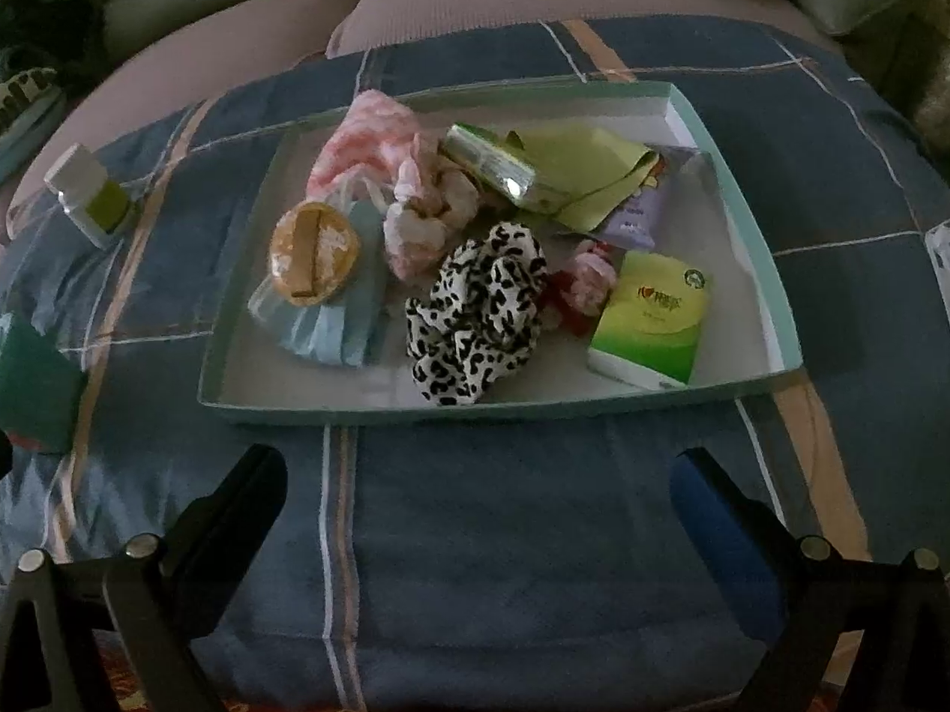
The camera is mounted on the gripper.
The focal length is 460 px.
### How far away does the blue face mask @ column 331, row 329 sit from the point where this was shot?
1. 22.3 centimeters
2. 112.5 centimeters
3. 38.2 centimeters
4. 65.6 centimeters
1

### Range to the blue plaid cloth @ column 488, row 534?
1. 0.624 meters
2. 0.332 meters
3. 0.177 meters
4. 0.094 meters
3

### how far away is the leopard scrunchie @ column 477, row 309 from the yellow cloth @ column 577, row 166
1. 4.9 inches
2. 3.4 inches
1

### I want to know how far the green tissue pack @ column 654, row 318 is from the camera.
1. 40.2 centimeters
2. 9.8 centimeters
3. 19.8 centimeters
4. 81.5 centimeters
3

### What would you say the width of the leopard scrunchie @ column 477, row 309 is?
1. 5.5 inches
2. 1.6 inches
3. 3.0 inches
3

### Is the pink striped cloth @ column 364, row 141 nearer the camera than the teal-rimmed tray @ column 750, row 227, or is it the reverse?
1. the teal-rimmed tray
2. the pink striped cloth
1

